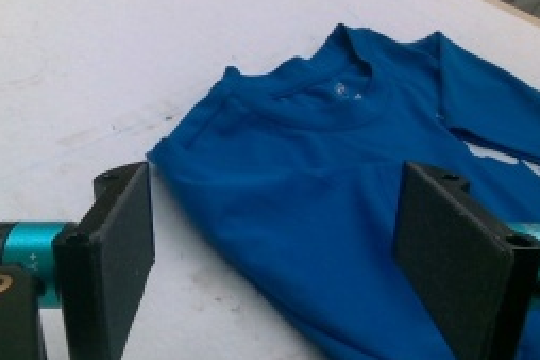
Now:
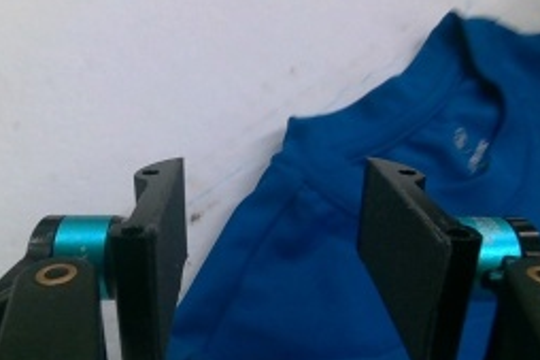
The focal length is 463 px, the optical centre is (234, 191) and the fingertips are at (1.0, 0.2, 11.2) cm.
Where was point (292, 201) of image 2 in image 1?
[224, 103]
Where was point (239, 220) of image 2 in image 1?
[194, 112]
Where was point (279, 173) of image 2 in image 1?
[218, 90]
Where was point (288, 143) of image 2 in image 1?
[225, 77]
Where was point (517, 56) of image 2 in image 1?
[386, 50]
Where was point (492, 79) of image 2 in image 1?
[366, 61]
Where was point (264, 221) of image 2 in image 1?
[208, 114]
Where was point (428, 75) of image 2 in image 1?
[325, 61]
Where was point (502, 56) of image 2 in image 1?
[376, 50]
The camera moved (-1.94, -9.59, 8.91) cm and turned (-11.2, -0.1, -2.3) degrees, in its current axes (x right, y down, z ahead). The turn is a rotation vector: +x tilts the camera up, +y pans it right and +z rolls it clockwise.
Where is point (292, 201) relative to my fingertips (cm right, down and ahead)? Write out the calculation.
Same point in image 1: (224, 103)
Lens distortion: small
Corrected for the turn = (224, 103) rotated by (11.2, 0.1, 2.3) degrees = (230, 4)
Shift in y = 4 - 201 = -197 px
Pixels from centre = 4 - 191 = -187 px
Depth = (focal length * move down - pixels from centre * move ahead) / shift = (463 * (-9.59) - (-187) * 8.91) / (-197) = (-4440.17 - (-1666.17)) / (-197) = -2774 / (-197) = 14.1 cm
Right of the camera = (x - centre x) * depth / focal length = (292 - 234) * 14.1 / 463 = 1.8 cm
Down from the camera = (y - centre y) * depth / focal length = (201 - 191) * 14.1 / 463 = 0.3 cm
From the fingertips = (right, down, depth) - fingertips = (1.8, 0.3, 14.1) - (1.0, 0.2, 11.2) = (0.8, 0.1, 2.9) cm
Between the fingers? no
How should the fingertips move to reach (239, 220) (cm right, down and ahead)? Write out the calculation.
Same point in image 1: (194, 112)
Lens distortion: small
Corrected for the turn = (194, 112) rotated by (11.2, 0.1, 2.3) degrees = (198, 13)
Shift in y = 13 - 220 = -207 px
Pixels from centre = 13 - 191 = -178 px
Depth = (focal length * move down - pixels from centre * move ahead) / shift = (463 * (-9.59) - (-178) * 8.91) / (-207) = (-4440.17 - (-1585.98)) / (-207) = -2854.19 / (-207) = 13.8 cm
Right of the camera = (x - centre x) * depth / focal length = (239 - 234) * 13.8 / 463 = 0.1 cm
Down from the camera = (y - centre y) * depth / focal length = (220 - 191) * 13.8 / 463 = 0.9 cm
From the fingertips = (right, down, depth) - fingertips = (0.1, 0.9, 13.8) - (1.0, 0.2, 11.2) = (-0.9, 0.7, 2.6) cm
Between the fingers? no
